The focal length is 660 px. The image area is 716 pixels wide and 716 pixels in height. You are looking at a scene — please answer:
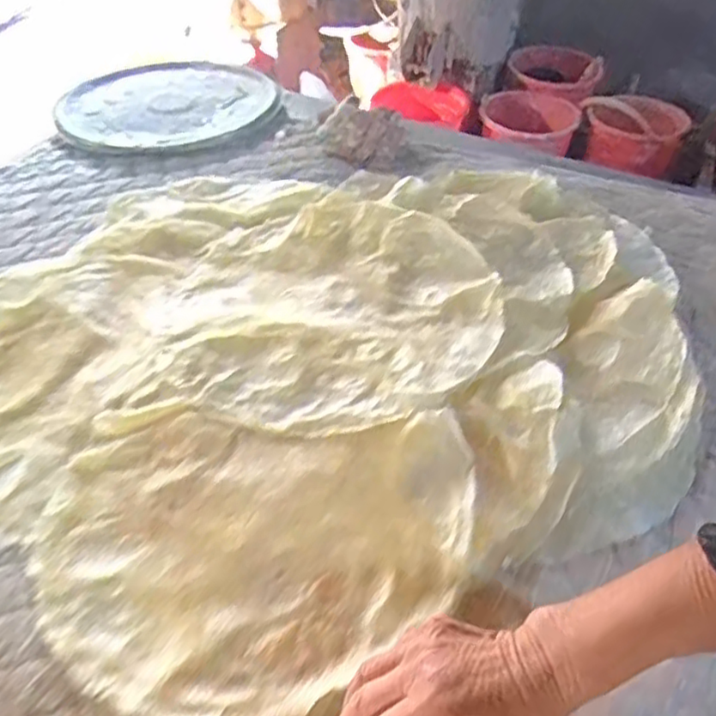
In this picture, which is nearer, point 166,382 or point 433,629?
point 433,629

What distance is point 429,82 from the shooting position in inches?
79.26

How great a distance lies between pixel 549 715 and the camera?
0.359 metres

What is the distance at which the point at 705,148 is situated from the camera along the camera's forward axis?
2.072m

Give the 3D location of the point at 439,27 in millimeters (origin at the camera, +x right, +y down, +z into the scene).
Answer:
(230, -937, 1879)

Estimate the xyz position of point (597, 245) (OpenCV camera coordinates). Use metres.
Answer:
(0.282, -0.133, 0.782)

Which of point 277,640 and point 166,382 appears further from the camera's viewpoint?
point 166,382

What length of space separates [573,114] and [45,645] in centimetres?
195.8

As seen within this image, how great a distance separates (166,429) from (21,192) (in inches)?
19.52

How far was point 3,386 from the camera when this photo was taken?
660mm

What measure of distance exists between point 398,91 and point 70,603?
177.6 centimetres

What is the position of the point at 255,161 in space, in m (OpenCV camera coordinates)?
(-0.148, -0.282, 0.952)

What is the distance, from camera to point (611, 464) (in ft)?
1.911

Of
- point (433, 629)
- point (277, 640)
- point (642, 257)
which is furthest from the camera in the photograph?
point (642, 257)

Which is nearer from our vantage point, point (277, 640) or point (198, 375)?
point (277, 640)

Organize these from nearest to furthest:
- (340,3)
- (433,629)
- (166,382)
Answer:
1. (433,629)
2. (166,382)
3. (340,3)

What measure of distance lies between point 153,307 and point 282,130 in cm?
41.9

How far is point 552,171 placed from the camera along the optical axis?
952 mm

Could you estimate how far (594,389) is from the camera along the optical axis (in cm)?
63.4

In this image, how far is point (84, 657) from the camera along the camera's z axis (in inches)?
19.10

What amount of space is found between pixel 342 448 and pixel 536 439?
0.168 meters

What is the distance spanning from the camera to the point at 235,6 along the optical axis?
220.5 cm

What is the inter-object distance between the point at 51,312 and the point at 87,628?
35.4 cm
